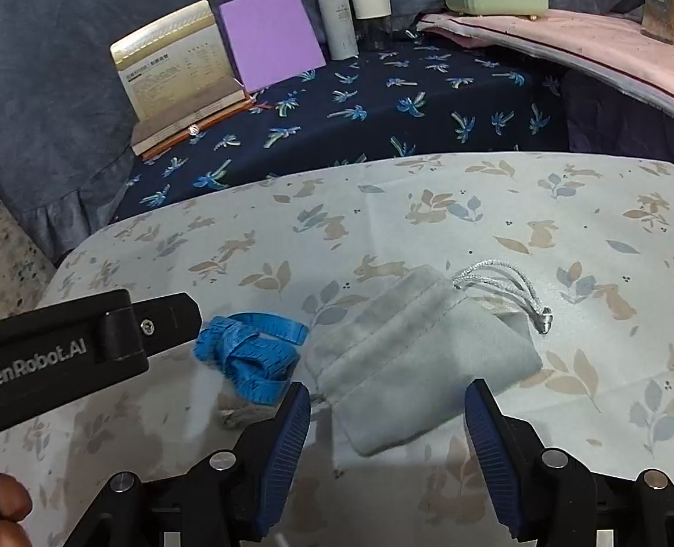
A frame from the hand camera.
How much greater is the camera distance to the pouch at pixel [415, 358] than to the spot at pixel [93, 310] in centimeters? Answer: 5.2 centimeters
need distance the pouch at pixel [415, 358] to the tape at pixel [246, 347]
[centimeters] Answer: 7.6 centimeters
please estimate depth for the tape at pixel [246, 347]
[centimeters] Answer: 15.5 centimeters
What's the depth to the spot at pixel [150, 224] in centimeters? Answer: 30.8 centimeters
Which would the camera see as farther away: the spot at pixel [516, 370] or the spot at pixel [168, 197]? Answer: The spot at pixel [168, 197]
